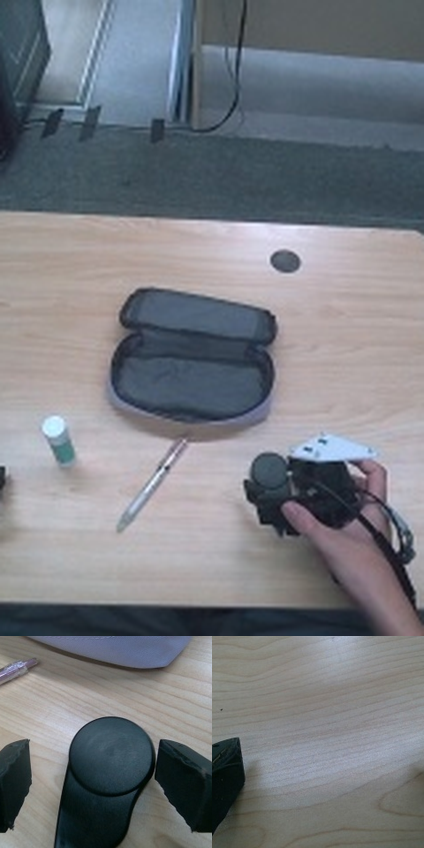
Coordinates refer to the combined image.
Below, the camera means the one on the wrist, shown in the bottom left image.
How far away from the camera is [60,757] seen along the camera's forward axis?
0.128m

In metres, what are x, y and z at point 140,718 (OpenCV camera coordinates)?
(0.023, -0.016, 0.138)

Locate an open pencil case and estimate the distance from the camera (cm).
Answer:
(112, 646), 12.9 cm

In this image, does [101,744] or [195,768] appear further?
[101,744]

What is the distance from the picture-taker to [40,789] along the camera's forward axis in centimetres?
11.9

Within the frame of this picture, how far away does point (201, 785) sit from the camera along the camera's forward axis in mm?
69

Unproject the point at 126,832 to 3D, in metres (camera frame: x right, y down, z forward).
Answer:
(0.010, 0.046, 0.101)

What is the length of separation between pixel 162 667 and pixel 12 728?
0.126m

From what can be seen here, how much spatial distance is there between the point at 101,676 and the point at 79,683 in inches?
0.76

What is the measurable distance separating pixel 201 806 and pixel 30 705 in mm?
133

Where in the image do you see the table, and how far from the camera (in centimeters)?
(201, 698), 14.2 centimeters

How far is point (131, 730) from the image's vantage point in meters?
0.120

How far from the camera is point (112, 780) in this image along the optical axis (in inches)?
4.22

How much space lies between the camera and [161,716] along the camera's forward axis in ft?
0.451

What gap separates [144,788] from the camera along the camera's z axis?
11.5 centimetres

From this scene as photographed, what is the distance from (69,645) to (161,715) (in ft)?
0.288

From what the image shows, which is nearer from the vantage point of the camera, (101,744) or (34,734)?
(101,744)

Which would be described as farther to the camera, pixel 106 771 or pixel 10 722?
pixel 10 722

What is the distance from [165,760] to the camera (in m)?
0.090
